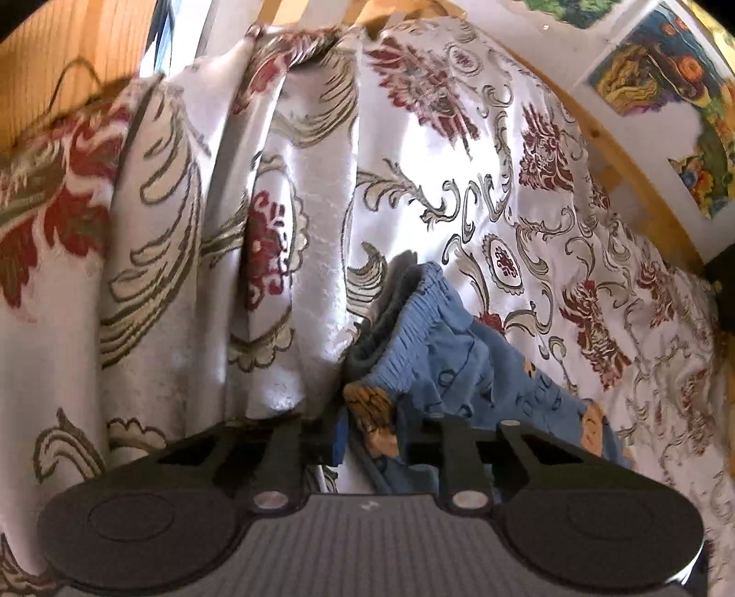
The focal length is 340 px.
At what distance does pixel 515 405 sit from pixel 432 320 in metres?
0.10

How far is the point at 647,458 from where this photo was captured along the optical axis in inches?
12.55

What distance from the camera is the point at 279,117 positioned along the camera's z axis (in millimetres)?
142

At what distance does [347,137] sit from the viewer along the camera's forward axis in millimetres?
161

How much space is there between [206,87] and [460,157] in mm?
225

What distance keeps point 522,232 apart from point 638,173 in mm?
524

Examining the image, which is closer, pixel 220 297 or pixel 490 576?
pixel 490 576

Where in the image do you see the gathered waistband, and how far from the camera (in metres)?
(413, 312), 0.174 metres

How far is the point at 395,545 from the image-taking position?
4.9 centimetres

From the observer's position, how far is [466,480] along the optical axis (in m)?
0.07

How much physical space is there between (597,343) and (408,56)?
415 mm

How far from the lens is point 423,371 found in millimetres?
171

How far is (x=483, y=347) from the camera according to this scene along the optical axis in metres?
0.20

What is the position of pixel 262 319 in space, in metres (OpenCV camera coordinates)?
(-0.036, 0.000, 0.108)

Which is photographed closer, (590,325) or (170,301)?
(170,301)

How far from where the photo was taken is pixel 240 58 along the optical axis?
0.14 meters

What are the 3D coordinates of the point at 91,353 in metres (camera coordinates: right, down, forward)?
(-0.079, 0.010, 0.072)

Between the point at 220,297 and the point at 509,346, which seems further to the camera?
the point at 509,346
